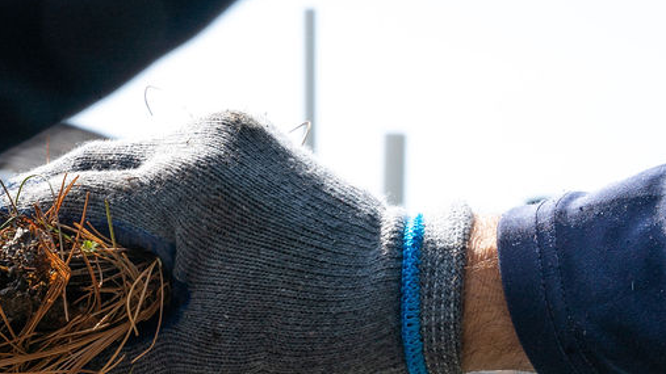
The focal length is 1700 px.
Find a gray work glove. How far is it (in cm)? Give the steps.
Pixel: (266, 265)
Edges: (20, 177), (460, 347)
Size in the image = √((460 − 20)² + (347 − 177)²) = 472 px
Physical size ≈ 19.9 cm
Depth = focal length × physical size / size in the image = 1700 × 19.9 / 472 = 71.7 cm
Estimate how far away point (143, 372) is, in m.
0.711
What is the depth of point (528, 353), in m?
0.723
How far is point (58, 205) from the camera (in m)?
0.676
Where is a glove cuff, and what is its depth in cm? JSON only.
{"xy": [434, 295], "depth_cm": 71.1}
